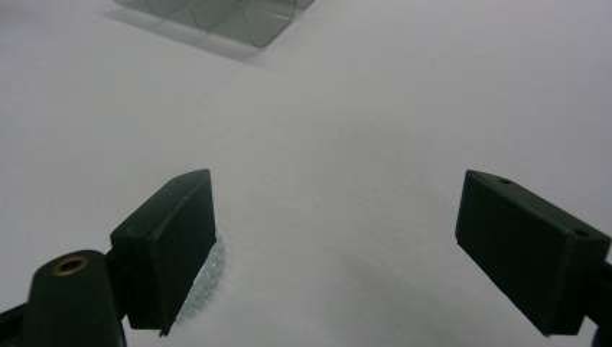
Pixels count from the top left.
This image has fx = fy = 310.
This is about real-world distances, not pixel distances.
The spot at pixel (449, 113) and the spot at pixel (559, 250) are 14.6cm apart.
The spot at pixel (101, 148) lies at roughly 21.1cm from the camera.
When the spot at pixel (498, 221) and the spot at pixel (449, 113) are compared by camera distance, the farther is the spot at pixel (449, 113).
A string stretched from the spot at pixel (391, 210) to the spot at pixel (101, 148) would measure 19.2cm.
